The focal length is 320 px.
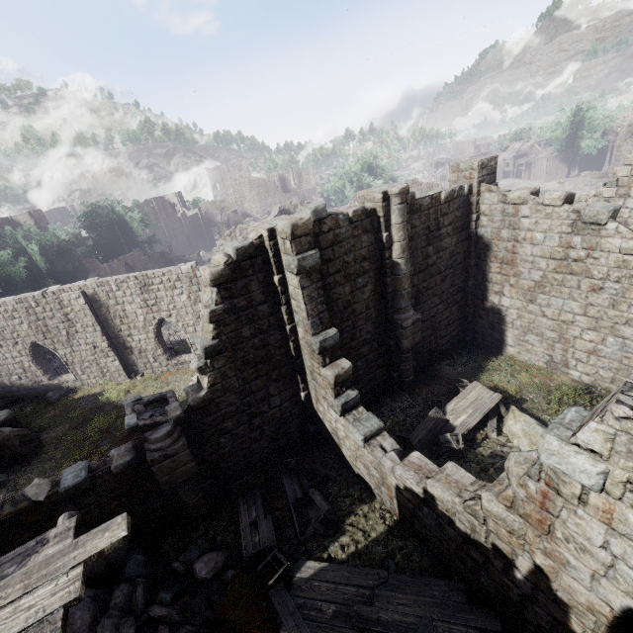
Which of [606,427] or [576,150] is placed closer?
[606,427]

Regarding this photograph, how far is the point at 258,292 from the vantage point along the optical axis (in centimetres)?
945

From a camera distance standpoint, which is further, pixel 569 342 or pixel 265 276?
pixel 569 342

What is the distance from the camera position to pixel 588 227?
33.9ft

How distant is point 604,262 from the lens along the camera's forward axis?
10320mm

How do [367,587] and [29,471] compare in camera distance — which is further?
[29,471]

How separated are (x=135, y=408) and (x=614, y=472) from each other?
1020cm

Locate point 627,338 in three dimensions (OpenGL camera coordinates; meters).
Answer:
(10.38, -0.74, -10.56)

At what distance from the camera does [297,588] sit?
301 inches

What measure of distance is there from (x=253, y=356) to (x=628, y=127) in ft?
247

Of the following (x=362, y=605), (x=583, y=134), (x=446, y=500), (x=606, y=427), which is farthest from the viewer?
(x=583, y=134)

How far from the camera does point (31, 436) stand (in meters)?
15.8

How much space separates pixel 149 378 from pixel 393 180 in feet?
188

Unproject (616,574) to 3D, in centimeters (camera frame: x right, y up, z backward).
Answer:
(373, -320, -393)

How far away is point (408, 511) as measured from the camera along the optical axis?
8078mm

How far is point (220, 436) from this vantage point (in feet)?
33.4

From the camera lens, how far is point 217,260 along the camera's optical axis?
8.71 m

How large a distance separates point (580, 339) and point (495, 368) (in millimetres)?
3241

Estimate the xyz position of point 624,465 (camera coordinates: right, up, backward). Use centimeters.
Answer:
(328, -159, -337)

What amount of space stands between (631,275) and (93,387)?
89.7ft

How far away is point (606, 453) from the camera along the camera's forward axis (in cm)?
348

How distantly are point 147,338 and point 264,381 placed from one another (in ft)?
41.0

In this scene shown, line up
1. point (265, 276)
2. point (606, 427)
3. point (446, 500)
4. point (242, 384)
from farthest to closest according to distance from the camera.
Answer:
1. point (242, 384)
2. point (265, 276)
3. point (446, 500)
4. point (606, 427)
